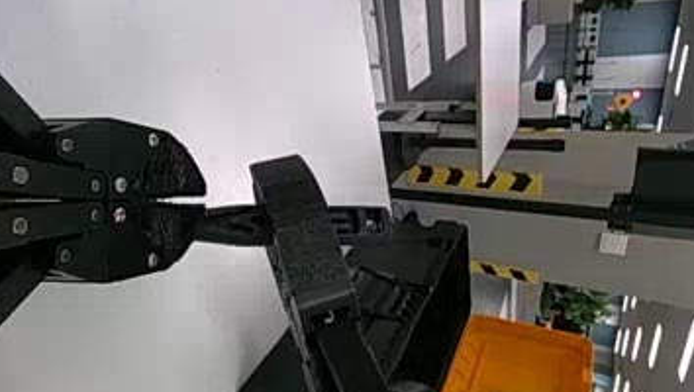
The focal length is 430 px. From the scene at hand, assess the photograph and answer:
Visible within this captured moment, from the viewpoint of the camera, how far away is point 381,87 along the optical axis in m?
2.151

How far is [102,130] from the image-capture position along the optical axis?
0.437 ft

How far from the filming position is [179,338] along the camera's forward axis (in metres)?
0.367

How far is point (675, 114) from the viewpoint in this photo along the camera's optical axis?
9.426 meters

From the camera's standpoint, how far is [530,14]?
5.766 m

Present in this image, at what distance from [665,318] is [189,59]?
31.213ft

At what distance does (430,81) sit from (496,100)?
1.605 metres

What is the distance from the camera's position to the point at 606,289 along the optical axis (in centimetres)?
242.9

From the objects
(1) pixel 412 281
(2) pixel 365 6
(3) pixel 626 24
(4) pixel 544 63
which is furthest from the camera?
(3) pixel 626 24

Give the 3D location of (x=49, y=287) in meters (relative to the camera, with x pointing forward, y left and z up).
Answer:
(0.271, 0.195, -0.060)

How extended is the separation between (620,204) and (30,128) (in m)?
1.742

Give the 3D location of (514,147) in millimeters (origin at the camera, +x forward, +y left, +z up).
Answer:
(2314, -902, 259)

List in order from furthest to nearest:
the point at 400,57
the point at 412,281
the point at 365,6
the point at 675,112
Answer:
the point at 675,112
the point at 400,57
the point at 365,6
the point at 412,281

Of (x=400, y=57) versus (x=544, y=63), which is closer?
(x=400, y=57)

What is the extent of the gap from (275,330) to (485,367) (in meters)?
0.353

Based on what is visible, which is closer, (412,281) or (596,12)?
(412,281)

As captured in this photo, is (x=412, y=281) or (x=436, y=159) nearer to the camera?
(x=412, y=281)

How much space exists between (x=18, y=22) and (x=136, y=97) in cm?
8.2

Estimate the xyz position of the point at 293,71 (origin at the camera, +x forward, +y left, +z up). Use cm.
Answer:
(46.8, 6.0, 13.7)

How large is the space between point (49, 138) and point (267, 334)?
0.393 m

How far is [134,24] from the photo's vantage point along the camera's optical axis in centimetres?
30.5

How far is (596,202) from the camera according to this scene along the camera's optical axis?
7.409 ft

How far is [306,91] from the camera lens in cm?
49.3
